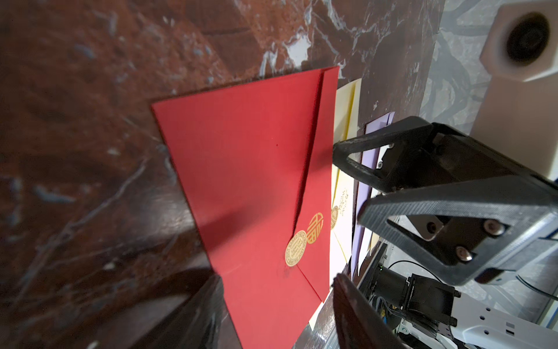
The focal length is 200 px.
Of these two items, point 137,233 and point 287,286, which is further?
point 287,286

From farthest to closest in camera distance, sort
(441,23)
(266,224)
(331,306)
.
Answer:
(441,23), (331,306), (266,224)

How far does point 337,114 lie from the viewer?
0.512ft

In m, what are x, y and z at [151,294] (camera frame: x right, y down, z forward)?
(-0.047, 0.043, 0.073)

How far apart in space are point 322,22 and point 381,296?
50.6 centimetres

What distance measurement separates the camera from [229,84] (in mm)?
79

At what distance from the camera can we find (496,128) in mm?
126

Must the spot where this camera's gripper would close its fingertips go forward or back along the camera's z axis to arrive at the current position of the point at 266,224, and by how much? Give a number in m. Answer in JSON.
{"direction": "forward", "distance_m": 0.021}

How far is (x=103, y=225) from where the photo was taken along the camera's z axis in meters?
0.058

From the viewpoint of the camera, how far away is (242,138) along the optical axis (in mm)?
89

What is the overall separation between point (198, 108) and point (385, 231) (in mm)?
112

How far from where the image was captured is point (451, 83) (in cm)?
53.6

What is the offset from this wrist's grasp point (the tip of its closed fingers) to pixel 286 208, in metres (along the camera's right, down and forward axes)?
(0.005, -0.029, 0.032)

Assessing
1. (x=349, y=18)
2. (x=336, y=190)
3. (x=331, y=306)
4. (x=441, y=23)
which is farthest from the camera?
(x=441, y=23)

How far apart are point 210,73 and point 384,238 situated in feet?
0.392

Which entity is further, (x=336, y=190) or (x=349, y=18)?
(x=336, y=190)

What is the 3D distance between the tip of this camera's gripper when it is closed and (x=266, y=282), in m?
0.038

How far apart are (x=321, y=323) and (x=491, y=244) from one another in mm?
208

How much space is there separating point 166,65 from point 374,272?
1.673 feet

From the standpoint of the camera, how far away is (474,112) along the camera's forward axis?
51.9 cm

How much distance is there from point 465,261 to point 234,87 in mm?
152

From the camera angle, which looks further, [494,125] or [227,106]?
[494,125]

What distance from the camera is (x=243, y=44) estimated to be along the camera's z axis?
3.15 inches

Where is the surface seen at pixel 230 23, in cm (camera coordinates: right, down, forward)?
(-1.8, -5.3, 7.4)

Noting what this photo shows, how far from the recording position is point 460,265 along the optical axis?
11.2 centimetres

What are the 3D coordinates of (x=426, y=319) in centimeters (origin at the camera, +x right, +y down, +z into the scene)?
(27.6, 25.4, 36.2)

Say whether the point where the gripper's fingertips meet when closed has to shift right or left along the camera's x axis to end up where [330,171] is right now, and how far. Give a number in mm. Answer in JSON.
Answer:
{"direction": "right", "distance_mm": 43}
